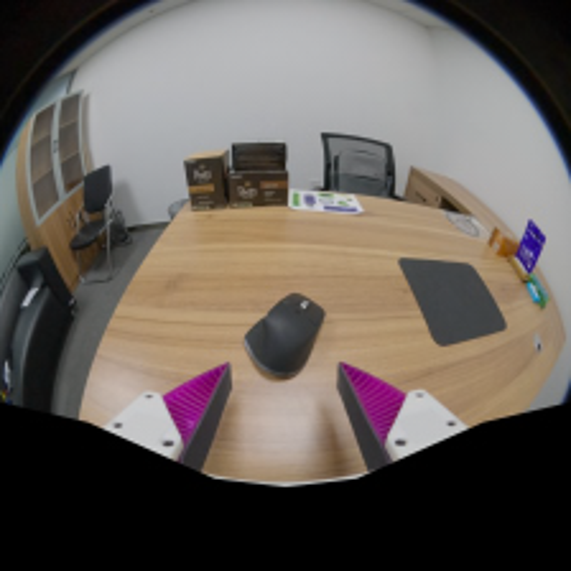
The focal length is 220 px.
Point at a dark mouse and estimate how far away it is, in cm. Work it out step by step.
Position in the image: (281, 342)
Endpoints: (268, 315), (306, 353)
Size in the image = sqrt((306 - 268)**2 + (353 - 315)**2) = 54 px
Real size ~ 6.1 cm
Depth = focal length * real size / size in the image = 220 * 6.1 / 54 = 24.9 cm
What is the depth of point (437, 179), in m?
1.054
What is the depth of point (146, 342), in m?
0.263
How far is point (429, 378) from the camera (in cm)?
23.4
